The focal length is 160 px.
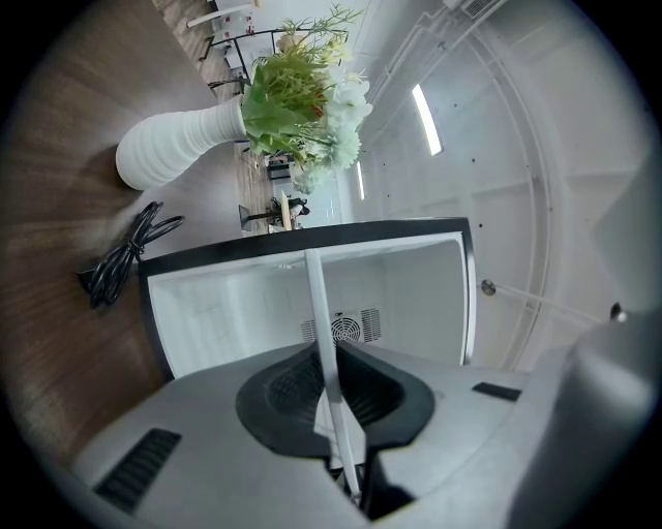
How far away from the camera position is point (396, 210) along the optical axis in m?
4.188

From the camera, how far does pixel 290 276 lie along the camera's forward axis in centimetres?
35.8

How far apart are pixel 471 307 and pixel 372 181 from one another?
5485 millimetres

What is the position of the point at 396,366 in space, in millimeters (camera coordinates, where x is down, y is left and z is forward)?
(51, -34, 67)

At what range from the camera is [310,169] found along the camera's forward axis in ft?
0.643

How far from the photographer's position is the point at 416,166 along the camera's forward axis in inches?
119.87

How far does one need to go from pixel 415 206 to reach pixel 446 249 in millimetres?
4046

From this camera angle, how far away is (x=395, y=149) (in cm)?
348.5

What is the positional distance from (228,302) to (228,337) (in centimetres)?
7.7

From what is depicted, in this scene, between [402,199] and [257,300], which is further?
[402,199]

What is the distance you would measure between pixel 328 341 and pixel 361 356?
2.1cm

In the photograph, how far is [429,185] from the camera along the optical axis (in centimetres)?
283.6

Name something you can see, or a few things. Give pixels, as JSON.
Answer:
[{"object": "bundled black cable", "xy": [119, 258]}]

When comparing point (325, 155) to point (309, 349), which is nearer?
point (309, 349)

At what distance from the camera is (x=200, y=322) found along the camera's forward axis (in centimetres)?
20.8

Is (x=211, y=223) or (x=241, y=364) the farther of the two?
(x=211, y=223)

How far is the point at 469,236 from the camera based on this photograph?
7.09 inches

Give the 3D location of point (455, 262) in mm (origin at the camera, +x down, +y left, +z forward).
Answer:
(-3, -179, 187)
